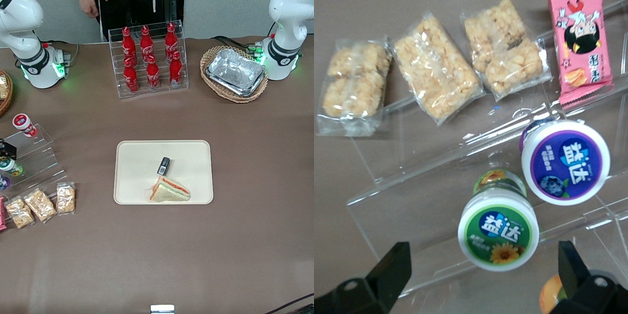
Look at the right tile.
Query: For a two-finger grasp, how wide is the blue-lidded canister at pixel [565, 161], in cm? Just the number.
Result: 5.5
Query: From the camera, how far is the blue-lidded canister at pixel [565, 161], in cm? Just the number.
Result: 15.6
